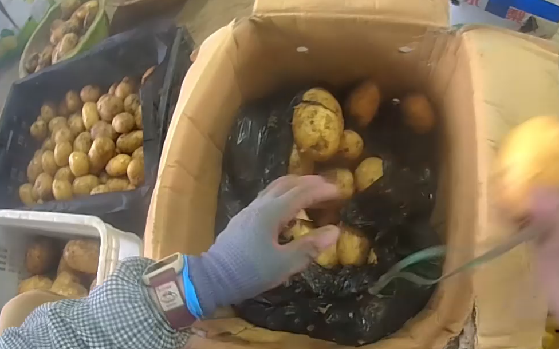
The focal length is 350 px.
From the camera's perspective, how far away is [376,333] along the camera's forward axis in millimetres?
458

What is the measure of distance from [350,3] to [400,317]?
460mm

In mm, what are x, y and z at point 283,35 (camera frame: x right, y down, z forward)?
(0, -216, 519)

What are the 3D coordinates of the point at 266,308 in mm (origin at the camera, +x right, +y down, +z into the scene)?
(-25, 215, 544)

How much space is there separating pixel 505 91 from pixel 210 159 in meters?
0.43

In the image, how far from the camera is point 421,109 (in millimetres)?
581

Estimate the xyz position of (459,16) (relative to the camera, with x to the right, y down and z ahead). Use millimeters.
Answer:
(334, -321, 577)

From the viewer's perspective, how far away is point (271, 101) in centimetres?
60.9

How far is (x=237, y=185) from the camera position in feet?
1.85

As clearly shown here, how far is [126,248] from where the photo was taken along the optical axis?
52.9 cm

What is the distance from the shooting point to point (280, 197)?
0.31 meters

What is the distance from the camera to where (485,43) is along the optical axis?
0.39 metres

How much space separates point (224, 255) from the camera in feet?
0.93

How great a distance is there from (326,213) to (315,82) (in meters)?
0.24

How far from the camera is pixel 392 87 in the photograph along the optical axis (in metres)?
0.65

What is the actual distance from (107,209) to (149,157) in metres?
0.13
